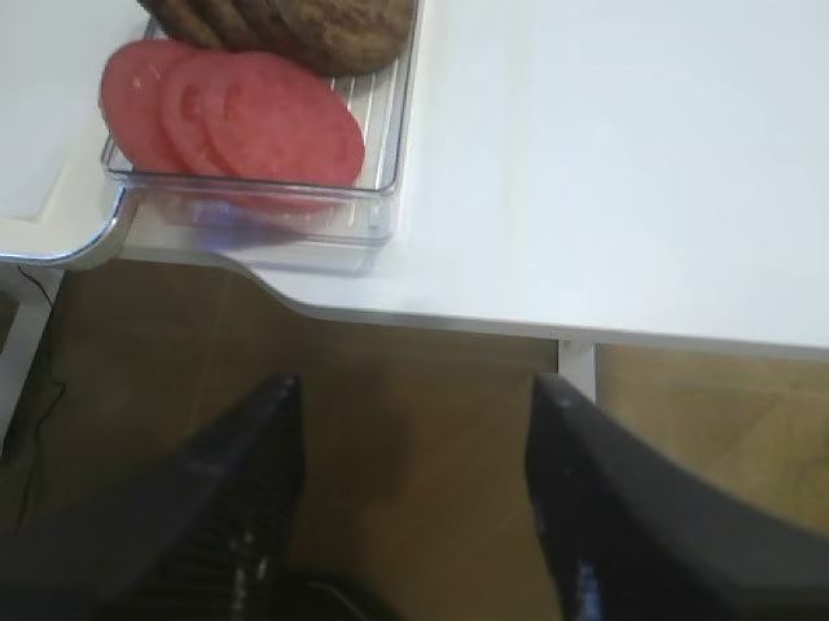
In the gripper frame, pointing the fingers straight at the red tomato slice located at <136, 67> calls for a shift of 12 cm to the left and 6 cm up.
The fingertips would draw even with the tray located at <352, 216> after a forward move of 21 cm.
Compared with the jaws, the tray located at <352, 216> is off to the left.
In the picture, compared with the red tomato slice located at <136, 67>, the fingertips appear lower.
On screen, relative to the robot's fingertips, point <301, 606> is lower.
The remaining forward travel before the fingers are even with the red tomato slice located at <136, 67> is 20 cm.
